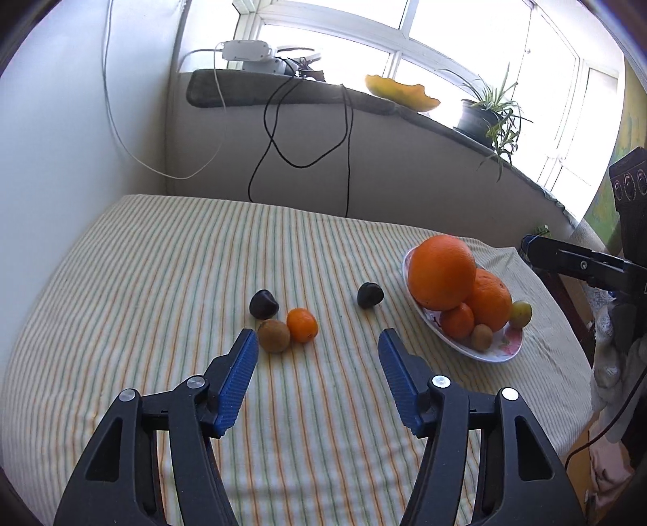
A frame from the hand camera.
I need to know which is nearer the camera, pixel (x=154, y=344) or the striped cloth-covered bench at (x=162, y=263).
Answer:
Of pixel (x=154, y=344) and the striped cloth-covered bench at (x=162, y=263), the shallower in depth is pixel (x=154, y=344).
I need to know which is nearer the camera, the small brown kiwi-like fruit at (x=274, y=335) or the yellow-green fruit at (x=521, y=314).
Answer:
Of the small brown kiwi-like fruit at (x=274, y=335) and the yellow-green fruit at (x=521, y=314), the shallower in depth is the small brown kiwi-like fruit.
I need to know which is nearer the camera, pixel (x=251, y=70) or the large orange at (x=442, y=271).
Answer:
Of pixel (x=251, y=70) and the large orange at (x=442, y=271), the shallower in depth is the large orange at (x=442, y=271).
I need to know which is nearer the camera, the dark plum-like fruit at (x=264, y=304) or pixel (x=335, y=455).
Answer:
Of the dark plum-like fruit at (x=264, y=304) and pixel (x=335, y=455), the shallower in depth is pixel (x=335, y=455).
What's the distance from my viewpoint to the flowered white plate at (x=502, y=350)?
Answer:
The distance from the camera to the flowered white plate at (x=502, y=350) is 198 millimeters.
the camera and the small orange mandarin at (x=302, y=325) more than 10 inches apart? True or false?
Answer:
False
